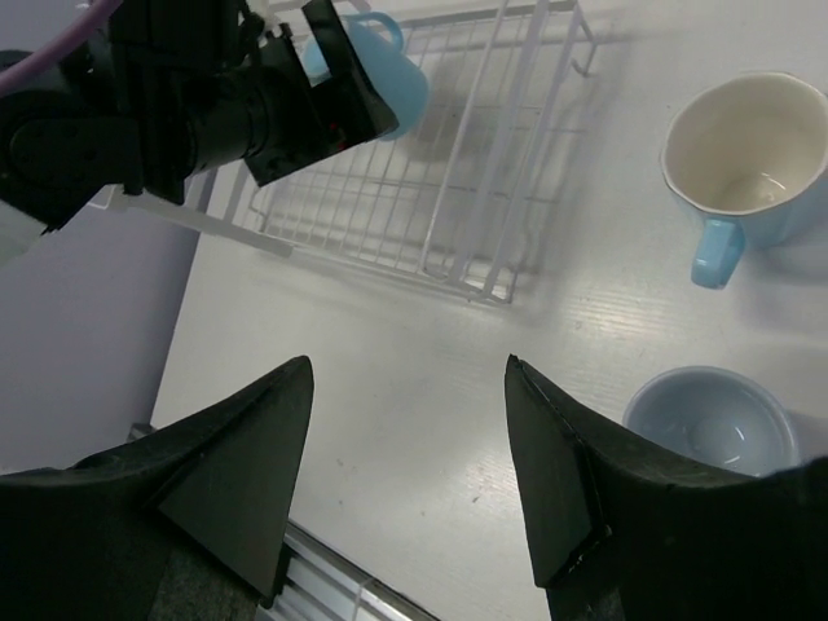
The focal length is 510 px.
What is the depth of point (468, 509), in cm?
44.8
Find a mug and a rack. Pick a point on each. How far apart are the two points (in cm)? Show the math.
Mug: at (745, 148), depth ≈ 31.9 cm
Rack: at (432, 203), depth ≈ 53.4 cm
Offset across the image ≈ 19.5 cm
Depth offset = 53.4 - 31.9 = 21.5 cm
Distance = √(offset across the image² + depth offset²) = √(19.5² + 21.5²) = 29.0 cm
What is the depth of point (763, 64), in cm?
37.7
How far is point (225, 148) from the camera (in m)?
0.31
